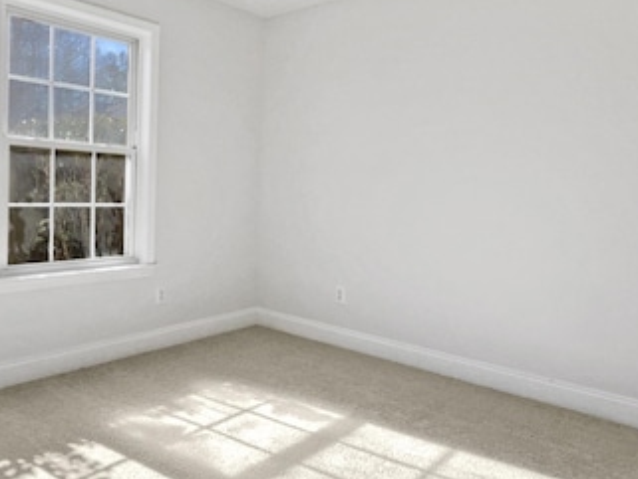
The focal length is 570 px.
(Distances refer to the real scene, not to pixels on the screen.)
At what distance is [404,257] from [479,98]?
115 cm

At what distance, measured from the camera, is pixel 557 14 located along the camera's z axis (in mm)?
3281

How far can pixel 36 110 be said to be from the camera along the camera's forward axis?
10.5 feet

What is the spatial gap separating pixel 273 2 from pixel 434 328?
8.73ft

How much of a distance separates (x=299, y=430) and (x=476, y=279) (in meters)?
1.52

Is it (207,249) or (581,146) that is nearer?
(581,146)

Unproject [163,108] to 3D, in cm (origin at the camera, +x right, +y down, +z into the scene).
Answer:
(-112, -94, 389)

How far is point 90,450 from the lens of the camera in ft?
8.09

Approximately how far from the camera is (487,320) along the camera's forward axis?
12.0ft

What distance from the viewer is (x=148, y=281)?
3894 millimetres

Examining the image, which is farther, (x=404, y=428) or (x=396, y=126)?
(x=396, y=126)

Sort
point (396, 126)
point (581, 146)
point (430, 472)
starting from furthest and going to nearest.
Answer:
point (396, 126)
point (581, 146)
point (430, 472)

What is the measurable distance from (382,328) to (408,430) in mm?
1224

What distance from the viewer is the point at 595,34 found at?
10.4 ft

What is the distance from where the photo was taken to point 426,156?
384 centimetres

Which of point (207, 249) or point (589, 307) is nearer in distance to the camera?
point (589, 307)

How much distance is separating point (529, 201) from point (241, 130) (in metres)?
2.23

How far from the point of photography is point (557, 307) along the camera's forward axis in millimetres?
3403

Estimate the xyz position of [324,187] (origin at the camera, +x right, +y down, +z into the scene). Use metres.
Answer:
(0.03, -0.41, 4.35)

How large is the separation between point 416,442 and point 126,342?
199cm

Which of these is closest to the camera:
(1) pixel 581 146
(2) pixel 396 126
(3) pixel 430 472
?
(3) pixel 430 472

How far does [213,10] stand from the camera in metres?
4.17

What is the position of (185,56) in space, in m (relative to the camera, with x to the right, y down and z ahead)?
(-0.99, -1.36, 4.00)
